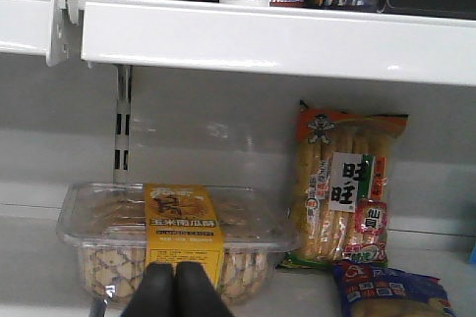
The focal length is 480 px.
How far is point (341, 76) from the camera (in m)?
0.236
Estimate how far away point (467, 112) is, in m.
0.625
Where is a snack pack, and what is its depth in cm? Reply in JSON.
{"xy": [338, 211], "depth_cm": 58.3}
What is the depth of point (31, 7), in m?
0.253
